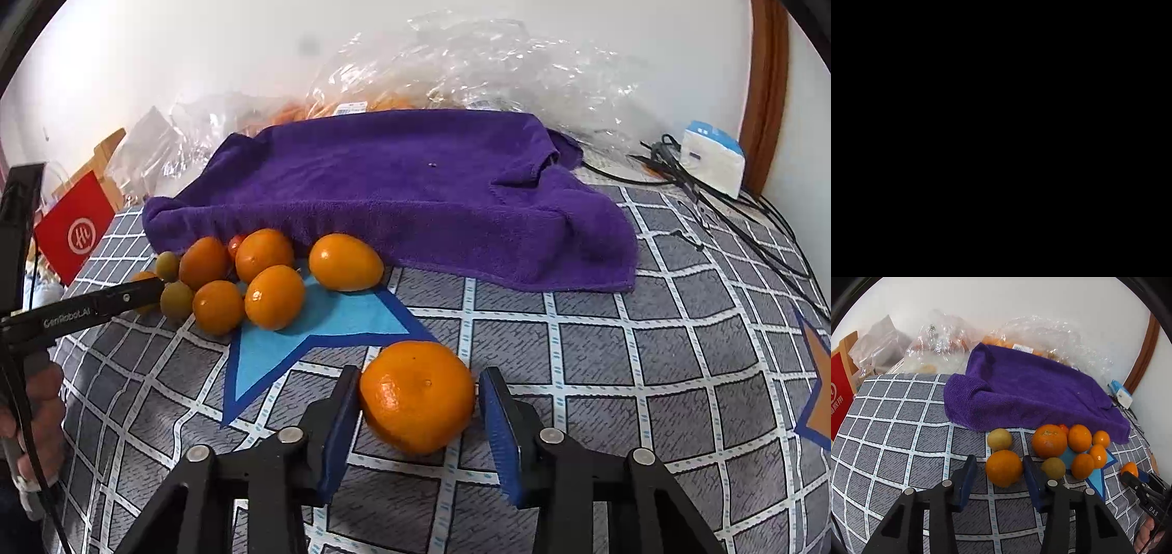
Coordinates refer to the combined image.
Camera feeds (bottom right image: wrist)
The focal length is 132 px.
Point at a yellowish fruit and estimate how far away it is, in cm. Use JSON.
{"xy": [999, 439], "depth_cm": 12.8}
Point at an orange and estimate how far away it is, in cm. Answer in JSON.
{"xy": [1004, 468], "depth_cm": 10.1}
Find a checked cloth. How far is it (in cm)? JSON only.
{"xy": [895, 430], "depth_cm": 12.2}
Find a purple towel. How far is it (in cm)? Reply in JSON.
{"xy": [1033, 396], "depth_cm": 20.9}
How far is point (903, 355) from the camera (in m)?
0.33
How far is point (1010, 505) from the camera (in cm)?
10.3
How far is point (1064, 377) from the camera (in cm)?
30.3
